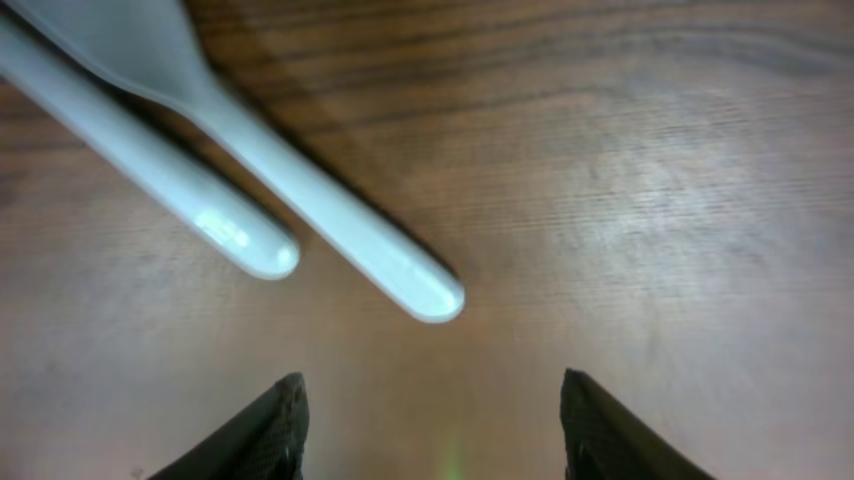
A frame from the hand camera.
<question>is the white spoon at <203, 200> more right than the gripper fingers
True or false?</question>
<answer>False</answer>
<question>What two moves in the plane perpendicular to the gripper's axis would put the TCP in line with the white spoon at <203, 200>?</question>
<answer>You'd move 7.2 cm left and 2.4 cm up.</answer>
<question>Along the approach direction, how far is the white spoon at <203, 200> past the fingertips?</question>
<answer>6.0 cm or so.</answer>
